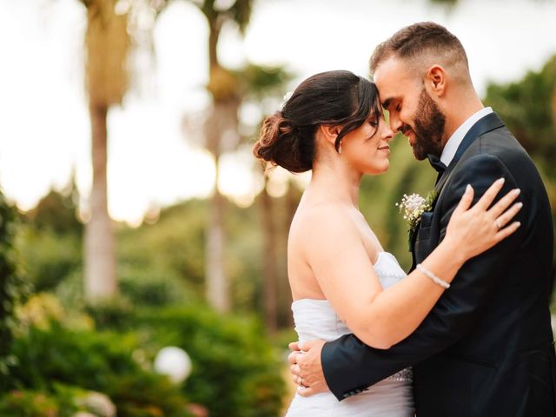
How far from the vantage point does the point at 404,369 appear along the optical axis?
9.73ft

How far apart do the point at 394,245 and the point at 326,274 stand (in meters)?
29.5

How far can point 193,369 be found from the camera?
901cm

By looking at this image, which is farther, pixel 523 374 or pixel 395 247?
pixel 395 247

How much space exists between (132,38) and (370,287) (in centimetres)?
943

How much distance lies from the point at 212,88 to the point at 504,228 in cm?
1556

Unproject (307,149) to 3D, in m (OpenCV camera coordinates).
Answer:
(0.12, -0.24, 3.12)

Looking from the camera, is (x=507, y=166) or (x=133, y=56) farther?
(x=133, y=56)

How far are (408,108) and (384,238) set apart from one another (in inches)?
1138

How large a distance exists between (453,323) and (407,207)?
646mm

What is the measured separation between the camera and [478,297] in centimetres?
252

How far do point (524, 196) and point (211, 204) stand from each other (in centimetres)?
1613

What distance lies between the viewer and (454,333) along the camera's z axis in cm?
254

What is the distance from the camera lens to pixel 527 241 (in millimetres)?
2596

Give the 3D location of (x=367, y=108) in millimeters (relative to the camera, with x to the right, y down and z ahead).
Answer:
(357, -398, 2992)

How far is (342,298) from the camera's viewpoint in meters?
2.70

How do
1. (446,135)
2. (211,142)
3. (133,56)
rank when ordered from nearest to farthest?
(446,135) < (133,56) < (211,142)

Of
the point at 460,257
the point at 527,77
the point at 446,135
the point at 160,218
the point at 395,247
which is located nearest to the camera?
the point at 460,257

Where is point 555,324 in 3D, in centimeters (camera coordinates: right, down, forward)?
(349, 146, 948)

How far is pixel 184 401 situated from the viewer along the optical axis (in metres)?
7.53

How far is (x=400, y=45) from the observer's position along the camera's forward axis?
9.96 ft

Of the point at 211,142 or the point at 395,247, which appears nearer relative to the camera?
the point at 211,142

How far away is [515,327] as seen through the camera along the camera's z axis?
255 centimetres
